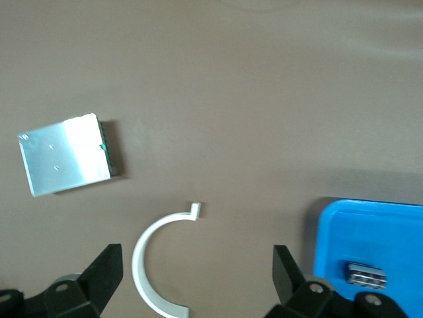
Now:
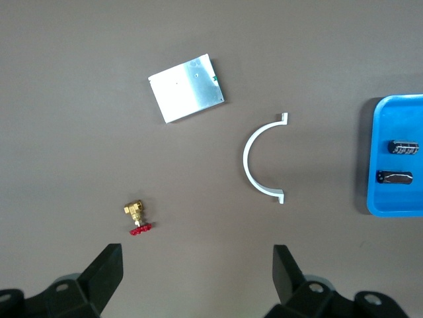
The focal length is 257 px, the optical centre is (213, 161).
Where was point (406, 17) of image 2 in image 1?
[369, 97]
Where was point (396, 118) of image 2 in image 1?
[355, 229]
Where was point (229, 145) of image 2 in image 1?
[122, 234]
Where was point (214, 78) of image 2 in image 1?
[101, 146]
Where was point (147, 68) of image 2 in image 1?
[32, 121]
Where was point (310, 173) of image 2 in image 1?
[230, 291]
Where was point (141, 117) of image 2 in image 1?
[17, 181]
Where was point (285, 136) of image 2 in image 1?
[198, 234]
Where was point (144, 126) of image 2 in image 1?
[18, 193]
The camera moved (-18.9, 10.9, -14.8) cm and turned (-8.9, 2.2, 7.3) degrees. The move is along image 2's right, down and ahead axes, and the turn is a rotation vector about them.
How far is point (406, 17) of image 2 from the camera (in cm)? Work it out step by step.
Match in image 1: (369, 97)
Lens distortion: small
Corrected for the turn = (369, 97) rotated by (8.9, -2.2, -7.3) degrees = (352, 35)
Disparity in x = 352 − 406 = -54 px
Pixels from centre = 352 − 213 = 139 px
Depth = (focal length × move right − pixels from centre × move ahead) ÷ disparity = (257 × (-18.9) − 139 × (-14.8)) ÷ (-54) = (-4857.3 − (-2057.2)) ÷ (-54) = -2800.1 ÷ (-54) = 51.9 cm
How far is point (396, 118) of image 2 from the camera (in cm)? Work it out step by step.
Match in image 1: (355, 229)
Lens distortion: small
Corrected for the turn = (355, 229) rotated by (8.9, -2.2, -7.3) degrees = (344, 170)
Disparity in x = 344 − 396 = -52 px
Pixels from centre = 344 − 213 = 131 px
Depth = (focal length × move right − pixels from centre × move ahead) ÷ disparity = (257 × (-18.9) − 131 × (-14.8)) ÷ (-52) = (-4857.3 − (-1938.8)) ÷ (-52) = -2918.5 ÷ (-52) = 56.1 cm
